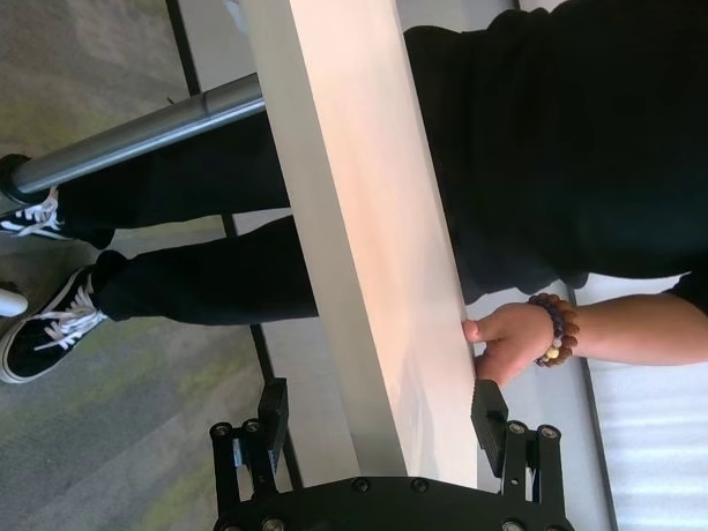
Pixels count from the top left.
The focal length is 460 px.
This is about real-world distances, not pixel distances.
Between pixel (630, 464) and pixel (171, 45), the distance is 183 centimetres.
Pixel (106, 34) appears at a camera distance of 116 centimetres.
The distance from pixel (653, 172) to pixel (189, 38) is 145 centimetres.
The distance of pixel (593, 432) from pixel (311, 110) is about 142 centimetres.
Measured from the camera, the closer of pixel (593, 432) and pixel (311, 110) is pixel (311, 110).
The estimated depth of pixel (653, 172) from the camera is 44 centimetres.
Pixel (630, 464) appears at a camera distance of 126 centimetres.
